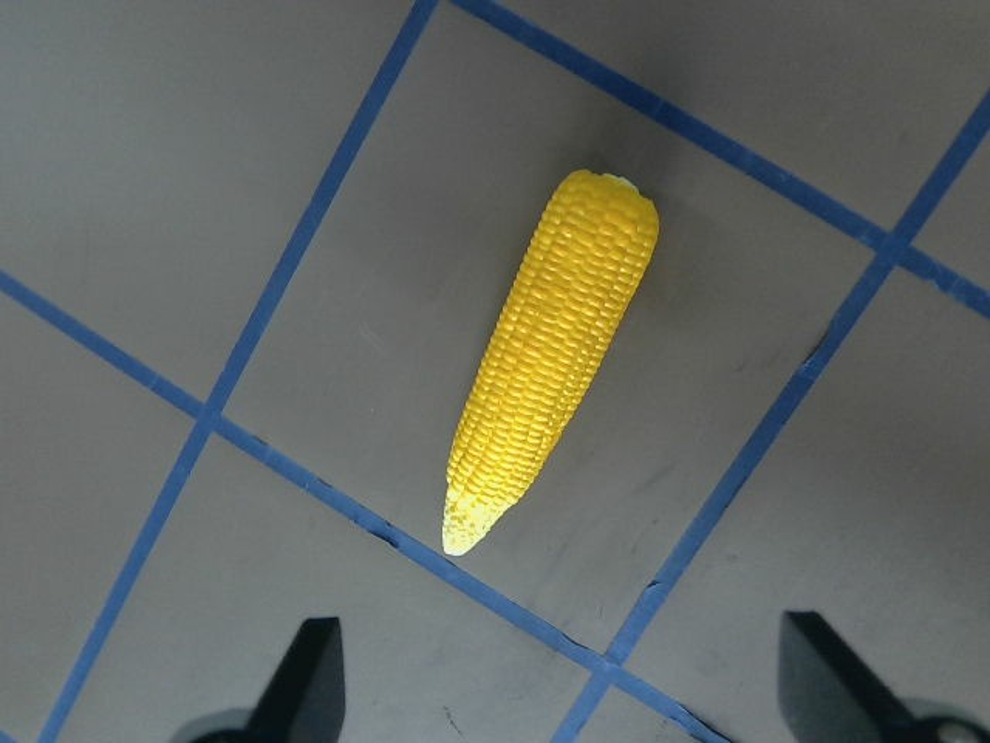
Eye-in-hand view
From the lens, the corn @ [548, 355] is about 297 millimetres away.
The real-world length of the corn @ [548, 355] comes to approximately 184 millimetres.
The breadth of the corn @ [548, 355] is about 47 millimetres.
